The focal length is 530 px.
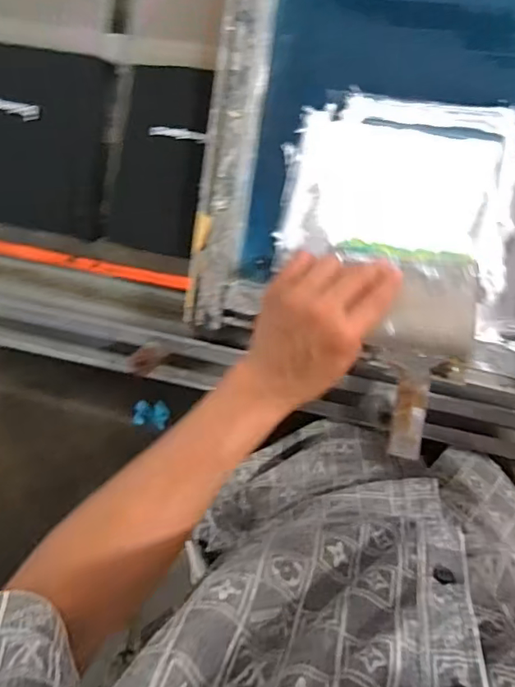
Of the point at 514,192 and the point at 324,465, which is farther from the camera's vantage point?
the point at 324,465

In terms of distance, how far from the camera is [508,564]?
39.6cm

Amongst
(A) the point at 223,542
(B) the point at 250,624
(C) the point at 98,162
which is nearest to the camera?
(B) the point at 250,624

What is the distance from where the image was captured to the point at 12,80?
53.7 cm

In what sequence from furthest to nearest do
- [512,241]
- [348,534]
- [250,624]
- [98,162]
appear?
[98,162], [512,241], [348,534], [250,624]

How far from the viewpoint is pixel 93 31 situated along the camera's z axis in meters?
0.51

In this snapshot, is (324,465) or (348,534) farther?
(324,465)

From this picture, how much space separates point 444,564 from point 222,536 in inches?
7.87

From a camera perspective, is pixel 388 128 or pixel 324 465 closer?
pixel 388 128

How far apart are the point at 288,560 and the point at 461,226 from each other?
28.8 cm

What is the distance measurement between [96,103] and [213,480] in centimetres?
39.4

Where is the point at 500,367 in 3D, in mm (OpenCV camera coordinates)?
(204, 12, 439)

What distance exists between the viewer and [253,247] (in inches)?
20.36

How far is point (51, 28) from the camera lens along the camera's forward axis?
51.3 centimetres

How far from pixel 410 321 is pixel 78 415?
122.3 centimetres

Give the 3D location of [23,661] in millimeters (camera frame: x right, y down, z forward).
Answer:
(-101, 130, 292)

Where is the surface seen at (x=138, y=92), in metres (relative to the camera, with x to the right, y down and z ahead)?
(-0.125, -0.271, 0.519)

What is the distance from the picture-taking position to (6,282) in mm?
606

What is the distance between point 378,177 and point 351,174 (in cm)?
2.5

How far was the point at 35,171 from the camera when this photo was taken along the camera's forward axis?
0.56 meters

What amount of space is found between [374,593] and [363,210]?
11.48 inches

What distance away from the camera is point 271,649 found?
314 mm

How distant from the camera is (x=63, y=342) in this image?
0.59 meters
